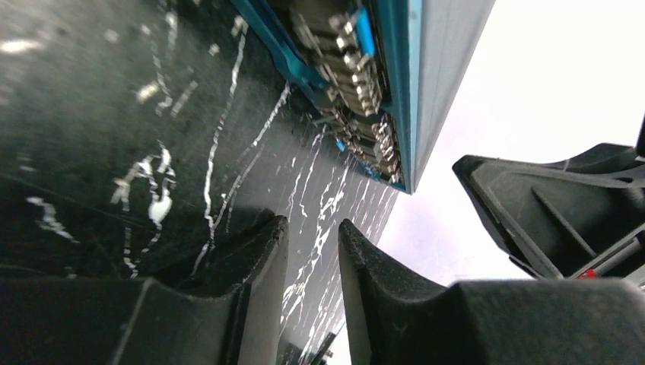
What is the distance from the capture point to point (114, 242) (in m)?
0.071

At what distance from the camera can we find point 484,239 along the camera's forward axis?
0.683 meters

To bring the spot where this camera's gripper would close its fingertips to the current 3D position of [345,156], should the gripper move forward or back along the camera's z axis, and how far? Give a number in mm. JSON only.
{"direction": "forward", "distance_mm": 63}

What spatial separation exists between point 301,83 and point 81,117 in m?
0.065

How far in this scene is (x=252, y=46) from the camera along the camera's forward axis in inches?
3.42

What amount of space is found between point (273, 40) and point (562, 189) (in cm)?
18.7

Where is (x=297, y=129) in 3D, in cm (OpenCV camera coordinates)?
(-0.8, -2.2, 13.2)

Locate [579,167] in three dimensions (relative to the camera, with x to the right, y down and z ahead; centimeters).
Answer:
(17.0, -1.2, 21.0)

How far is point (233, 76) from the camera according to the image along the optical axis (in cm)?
8.5

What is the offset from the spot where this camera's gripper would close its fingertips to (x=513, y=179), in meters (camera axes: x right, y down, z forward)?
(0.114, -0.021, 0.035)

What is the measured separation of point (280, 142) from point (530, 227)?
0.159 m

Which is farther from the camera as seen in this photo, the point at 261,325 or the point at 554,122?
the point at 554,122

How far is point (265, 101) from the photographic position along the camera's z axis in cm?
10.3

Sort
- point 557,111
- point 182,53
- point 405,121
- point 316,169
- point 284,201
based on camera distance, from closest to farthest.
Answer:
point 182,53 → point 405,121 → point 284,201 → point 316,169 → point 557,111

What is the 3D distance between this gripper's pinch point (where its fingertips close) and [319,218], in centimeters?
6.3

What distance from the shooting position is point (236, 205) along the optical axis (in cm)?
11.1

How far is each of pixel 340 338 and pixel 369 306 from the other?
720 millimetres

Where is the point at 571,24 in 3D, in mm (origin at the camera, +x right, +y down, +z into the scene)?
(485, -306, 617)

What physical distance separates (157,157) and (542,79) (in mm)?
765

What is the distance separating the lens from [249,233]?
12.8 centimetres

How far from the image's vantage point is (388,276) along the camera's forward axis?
0.082 metres

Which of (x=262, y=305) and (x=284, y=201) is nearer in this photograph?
(x=262, y=305)

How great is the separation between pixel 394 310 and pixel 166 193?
0.196 ft

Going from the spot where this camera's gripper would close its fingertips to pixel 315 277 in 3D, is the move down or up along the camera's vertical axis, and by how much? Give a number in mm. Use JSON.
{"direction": "down", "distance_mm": 57}

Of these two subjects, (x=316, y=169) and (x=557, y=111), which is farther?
(x=557, y=111)

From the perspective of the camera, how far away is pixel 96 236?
2.59 inches

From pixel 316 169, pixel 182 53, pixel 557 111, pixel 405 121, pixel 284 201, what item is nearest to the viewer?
pixel 182 53
